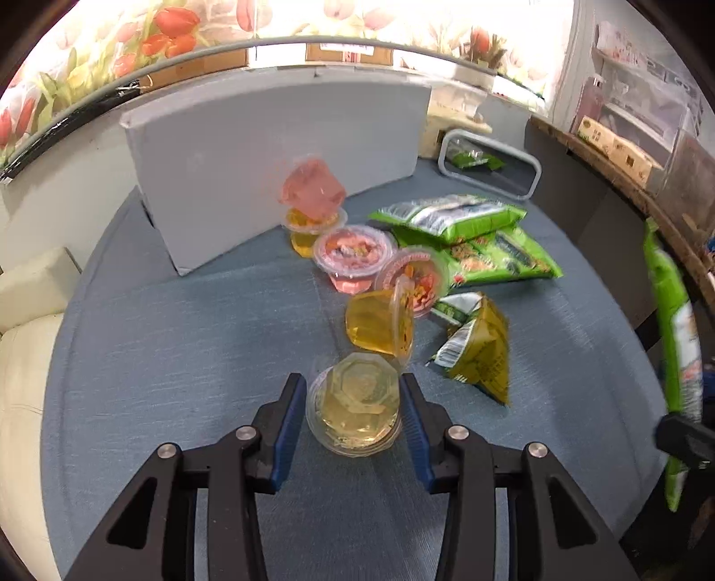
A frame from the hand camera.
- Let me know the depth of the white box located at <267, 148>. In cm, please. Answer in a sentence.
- In this image, the depth of the white box located at <267, 148> is roughly 16.1 centimetres.
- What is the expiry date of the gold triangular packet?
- Can't tell from the photo
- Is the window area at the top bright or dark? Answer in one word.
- Bright
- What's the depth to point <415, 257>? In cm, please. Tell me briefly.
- The depth of point <415, 257> is 15.3 centimetres.
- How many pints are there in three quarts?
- Six pints
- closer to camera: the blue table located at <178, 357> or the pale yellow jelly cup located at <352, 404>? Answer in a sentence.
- Of the blue table located at <178, 357> and the pale yellow jelly cup located at <352, 404>, the lower depth value goes to the pale yellow jelly cup.
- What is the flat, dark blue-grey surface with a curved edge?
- A table
